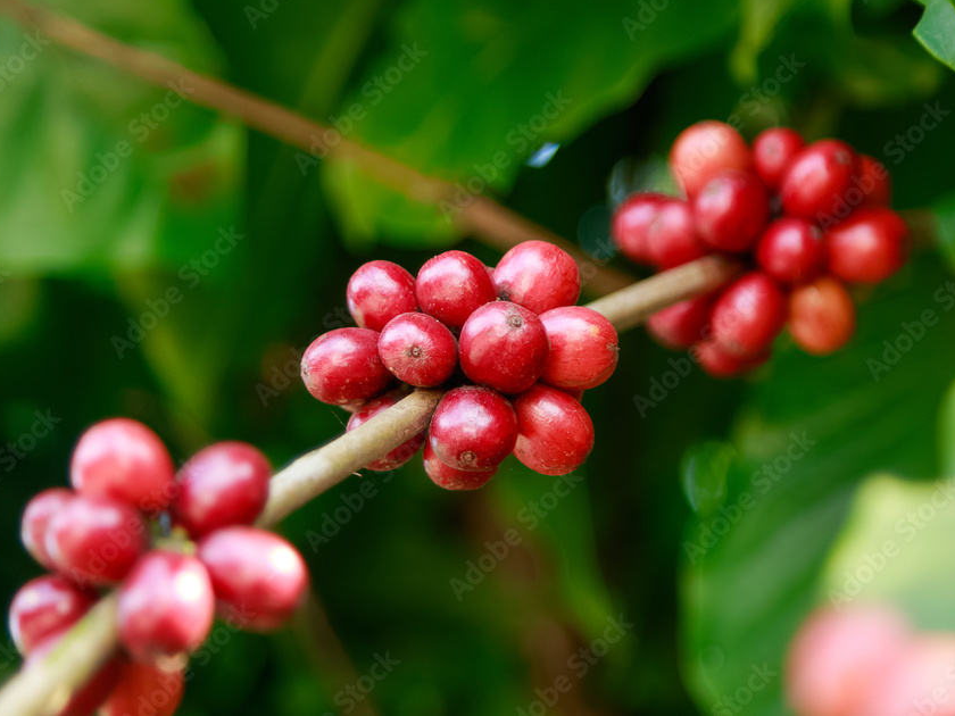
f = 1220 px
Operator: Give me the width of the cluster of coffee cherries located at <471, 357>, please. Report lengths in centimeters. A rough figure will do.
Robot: 5
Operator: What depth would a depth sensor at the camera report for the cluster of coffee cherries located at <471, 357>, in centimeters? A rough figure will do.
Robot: 18
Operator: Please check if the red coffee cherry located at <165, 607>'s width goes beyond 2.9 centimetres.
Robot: Nope.
